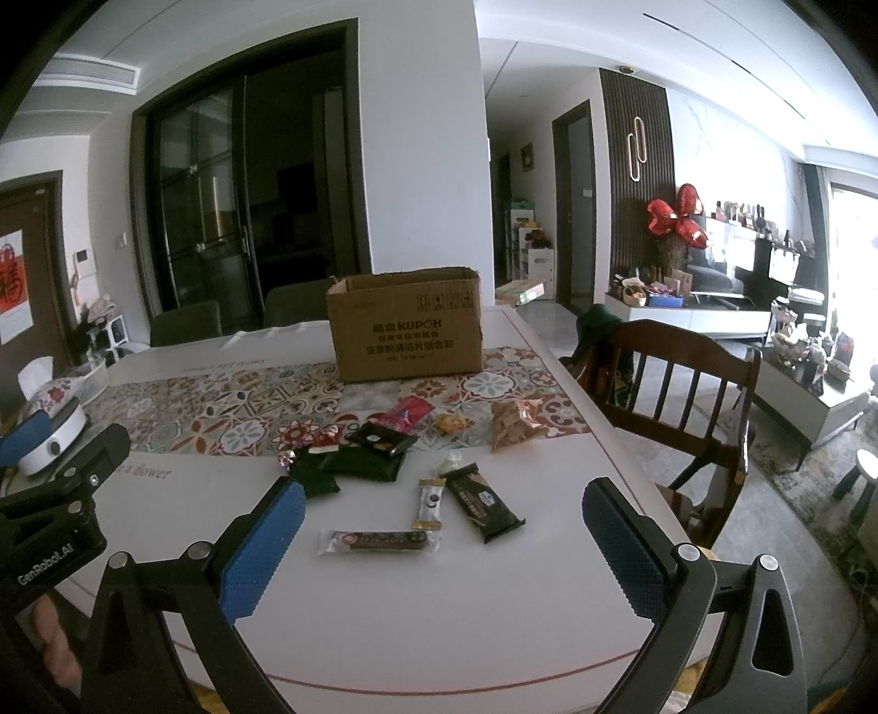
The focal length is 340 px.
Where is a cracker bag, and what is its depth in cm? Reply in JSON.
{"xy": [516, 420], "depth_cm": 36.8}
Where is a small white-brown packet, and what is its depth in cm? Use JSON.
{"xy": [429, 503], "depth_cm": 29.6}
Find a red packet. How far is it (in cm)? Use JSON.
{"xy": [404, 412], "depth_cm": 41.5}
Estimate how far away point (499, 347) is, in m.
0.640
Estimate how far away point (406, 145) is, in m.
1.301
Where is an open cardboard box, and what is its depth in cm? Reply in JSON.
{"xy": [406, 324], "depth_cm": 49.7}
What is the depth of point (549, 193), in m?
3.311
